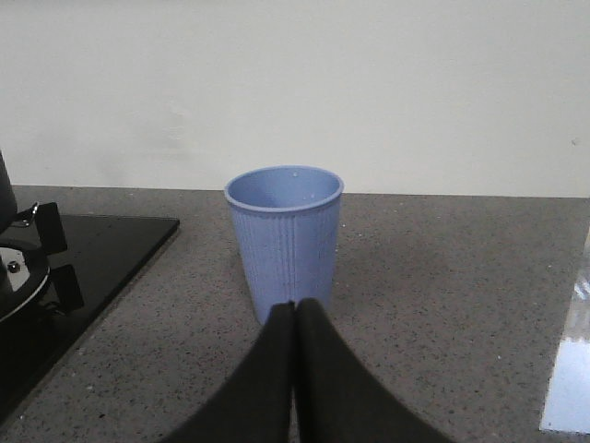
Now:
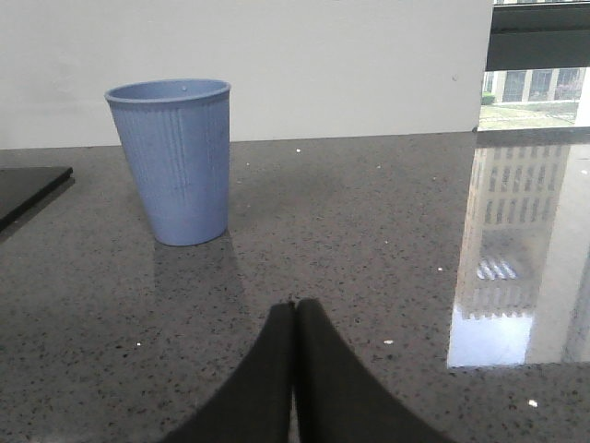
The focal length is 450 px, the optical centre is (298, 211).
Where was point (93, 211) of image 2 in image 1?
[199, 276]
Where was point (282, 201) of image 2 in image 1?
[382, 282]
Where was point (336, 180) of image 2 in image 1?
[438, 257]
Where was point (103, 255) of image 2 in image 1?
[210, 336]
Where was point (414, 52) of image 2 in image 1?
[531, 114]
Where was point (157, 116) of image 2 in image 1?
[273, 223]
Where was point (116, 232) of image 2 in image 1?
[221, 306]
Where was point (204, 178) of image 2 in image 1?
[311, 277]
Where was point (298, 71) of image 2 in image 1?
[401, 129]
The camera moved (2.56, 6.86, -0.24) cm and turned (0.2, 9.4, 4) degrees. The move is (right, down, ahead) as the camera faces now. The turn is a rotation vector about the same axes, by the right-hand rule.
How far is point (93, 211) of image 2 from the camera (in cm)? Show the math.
Match in image 1: (199, 276)
Lens distortion: small
Corrected for the turn = (199, 276) rotated by (-0.2, -9.4, -4) degrees = (123, 291)
Disparity in y = 291 - 211 = 80 px
Pixels from centre = 291 - 211 = 80 px
Depth = (focal length × move down - pixels from centre × move ahead) / disparity = (450 × 6.86 - 80 × (-0.24)) / 80 = (3087 - (-19.2)) / 80 = 3106.2 / 80 = 38.8 cm
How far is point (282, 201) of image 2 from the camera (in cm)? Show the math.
Match in image 1: (382, 282)
Lens distortion: small
Corrected for the turn = (382, 282) rotated by (-0.2, -9.4, -4) degrees = (312, 279)
Disparity in y = 279 - 201 = 78 px
Pixels from centre = 279 - 211 = 68 px
Depth = (focal length × move down - pixels from centre × move ahead) / disparity = (450 × 6.86 - 68 × (-0.24)) / 78 = (3087 - (-16.32)) / 78 = 3103.32 / 78 = 39.8 cm
